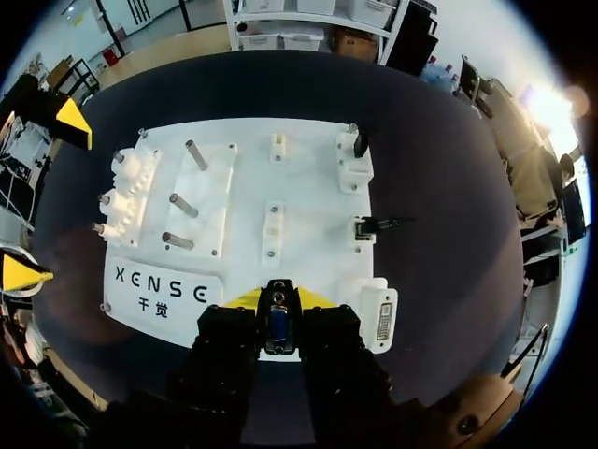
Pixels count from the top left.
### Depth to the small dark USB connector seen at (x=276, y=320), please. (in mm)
84 millimeters.

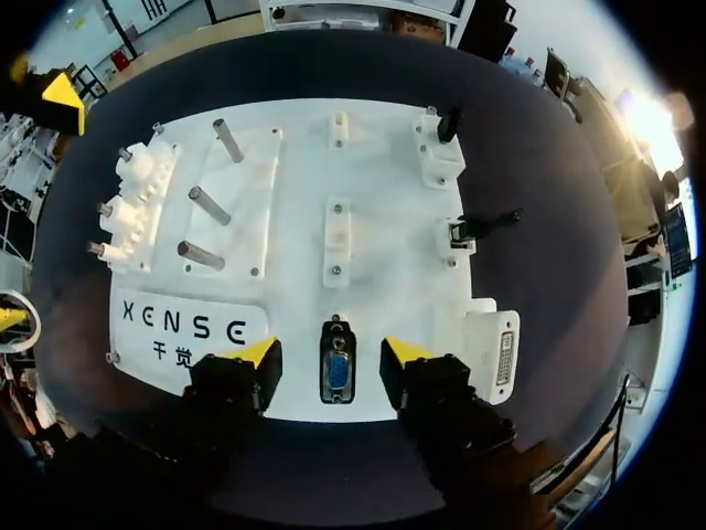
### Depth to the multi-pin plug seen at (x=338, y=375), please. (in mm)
91 millimeters.

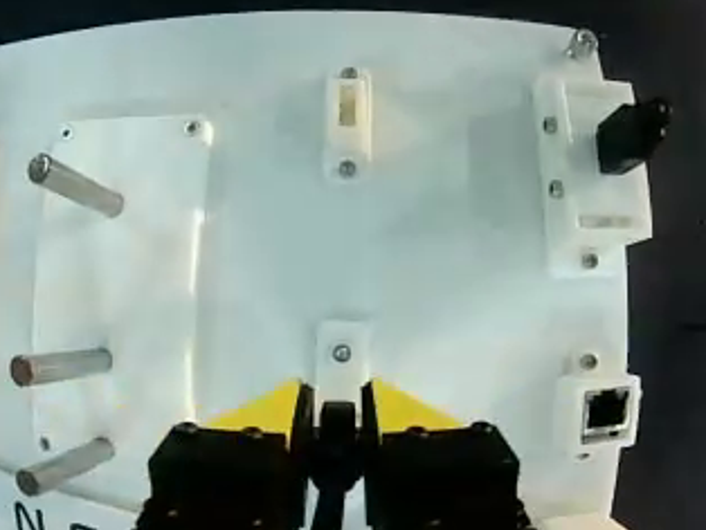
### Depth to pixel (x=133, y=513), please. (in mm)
134 millimeters.

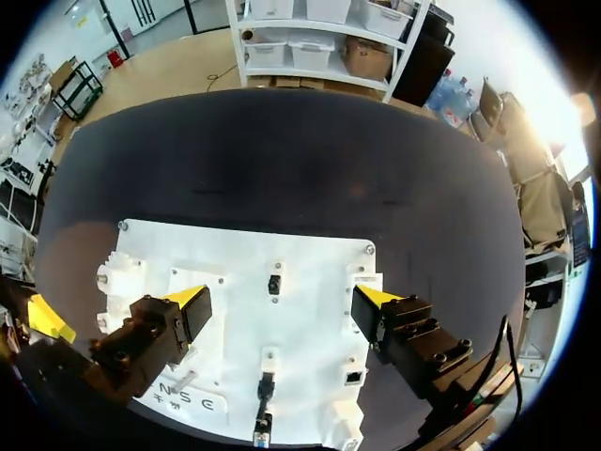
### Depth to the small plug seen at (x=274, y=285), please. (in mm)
153 millimeters.

